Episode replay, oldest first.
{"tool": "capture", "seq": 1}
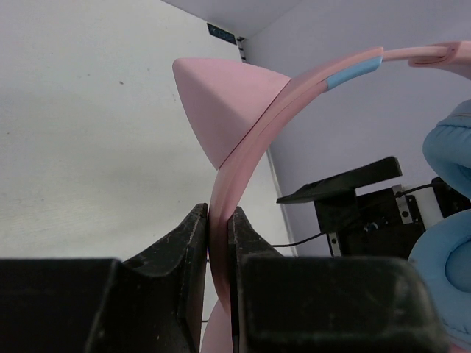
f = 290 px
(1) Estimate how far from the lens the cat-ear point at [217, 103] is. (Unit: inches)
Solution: 4.7 in.
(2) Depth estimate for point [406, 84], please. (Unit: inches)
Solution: 24.5 in.
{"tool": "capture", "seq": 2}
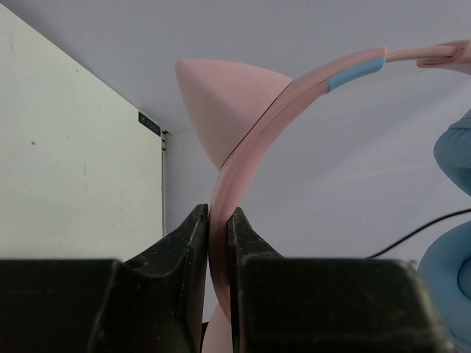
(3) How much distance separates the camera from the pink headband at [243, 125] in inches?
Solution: 4.6 in.
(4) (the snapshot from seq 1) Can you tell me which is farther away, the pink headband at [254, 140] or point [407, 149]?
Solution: Point [407, 149].
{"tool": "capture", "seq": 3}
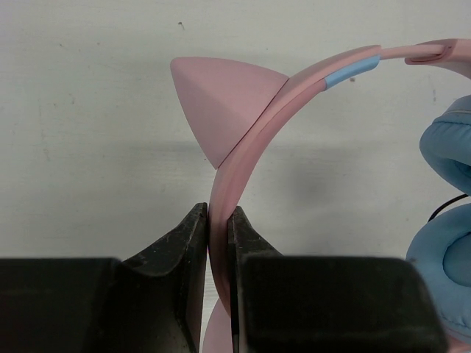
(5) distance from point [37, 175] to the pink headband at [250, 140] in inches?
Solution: 10.3 in.
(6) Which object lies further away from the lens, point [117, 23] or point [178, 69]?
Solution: Point [117, 23].
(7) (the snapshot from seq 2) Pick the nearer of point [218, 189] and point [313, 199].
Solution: Point [218, 189].
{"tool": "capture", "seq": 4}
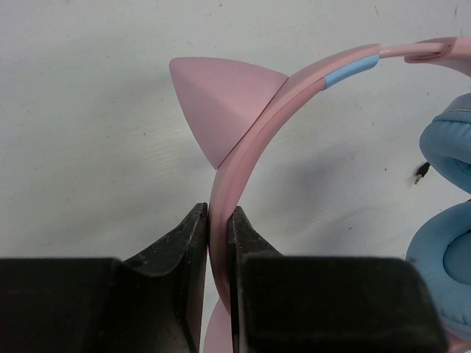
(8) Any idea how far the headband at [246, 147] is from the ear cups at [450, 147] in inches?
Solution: 4.0 in.
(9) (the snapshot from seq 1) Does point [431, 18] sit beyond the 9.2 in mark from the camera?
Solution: Yes.
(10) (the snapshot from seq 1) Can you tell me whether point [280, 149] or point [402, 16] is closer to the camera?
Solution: Point [402, 16].
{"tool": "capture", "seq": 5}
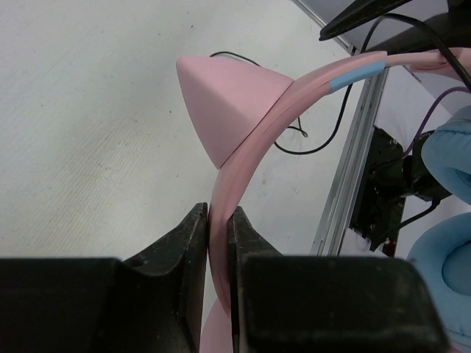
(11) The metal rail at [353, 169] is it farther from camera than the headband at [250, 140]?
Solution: Yes.
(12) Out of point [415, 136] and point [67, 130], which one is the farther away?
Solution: Point [415, 136].
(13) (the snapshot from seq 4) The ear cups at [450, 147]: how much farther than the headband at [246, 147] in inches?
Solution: 0.8 in.
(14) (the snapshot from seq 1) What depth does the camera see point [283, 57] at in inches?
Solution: 31.2 in.
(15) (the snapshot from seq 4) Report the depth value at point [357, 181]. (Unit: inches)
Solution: 12.7 in.
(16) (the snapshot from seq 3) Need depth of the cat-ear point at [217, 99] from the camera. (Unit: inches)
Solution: 4.7 in.
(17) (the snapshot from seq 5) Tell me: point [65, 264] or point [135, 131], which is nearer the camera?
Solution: Point [65, 264].
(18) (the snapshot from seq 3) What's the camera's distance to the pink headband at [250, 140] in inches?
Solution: 4.6 in.
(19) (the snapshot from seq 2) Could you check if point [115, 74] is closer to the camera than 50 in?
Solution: Yes.
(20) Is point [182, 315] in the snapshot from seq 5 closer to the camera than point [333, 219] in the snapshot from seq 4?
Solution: Yes.
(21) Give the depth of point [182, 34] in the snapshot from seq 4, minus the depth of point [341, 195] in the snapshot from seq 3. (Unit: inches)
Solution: -1.8 in.
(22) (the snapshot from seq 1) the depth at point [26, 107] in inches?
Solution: 15.1 in.
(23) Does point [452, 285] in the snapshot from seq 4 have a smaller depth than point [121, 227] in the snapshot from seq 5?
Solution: Yes.
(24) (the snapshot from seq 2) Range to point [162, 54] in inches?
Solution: 24.3 in.
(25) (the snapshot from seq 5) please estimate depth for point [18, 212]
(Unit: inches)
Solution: 10.3 in.
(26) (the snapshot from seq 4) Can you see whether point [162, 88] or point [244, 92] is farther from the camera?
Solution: Point [162, 88].
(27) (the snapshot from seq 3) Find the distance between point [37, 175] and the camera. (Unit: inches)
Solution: 11.2 in.
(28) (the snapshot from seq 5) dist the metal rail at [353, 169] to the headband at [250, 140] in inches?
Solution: 16.0 in.
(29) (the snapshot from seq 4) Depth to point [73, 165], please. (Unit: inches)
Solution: 10.7 in.
